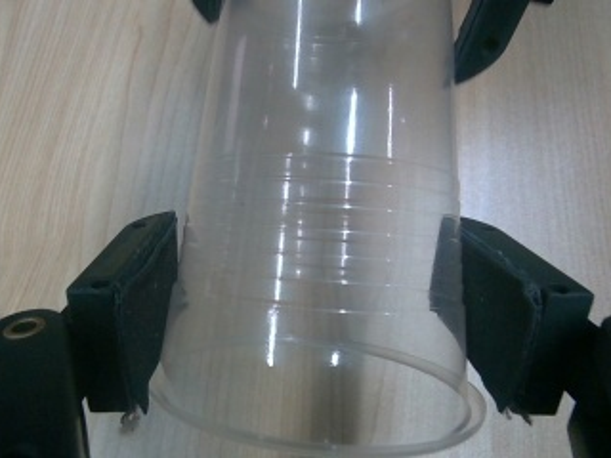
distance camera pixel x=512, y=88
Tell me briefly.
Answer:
The camera is separated from pixel x=512, y=88 by 7.8 inches.
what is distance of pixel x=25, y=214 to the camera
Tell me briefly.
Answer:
The depth at pixel x=25, y=214 is 7.4 inches.
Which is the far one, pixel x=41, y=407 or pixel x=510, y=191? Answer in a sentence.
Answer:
Seen from the camera, of pixel x=41, y=407 and pixel x=510, y=191 the further one is pixel x=510, y=191.
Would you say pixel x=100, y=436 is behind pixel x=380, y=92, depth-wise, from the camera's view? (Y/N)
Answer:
Y.
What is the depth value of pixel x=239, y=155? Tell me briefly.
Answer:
The image puts pixel x=239, y=155 at a depth of 3.2 inches.
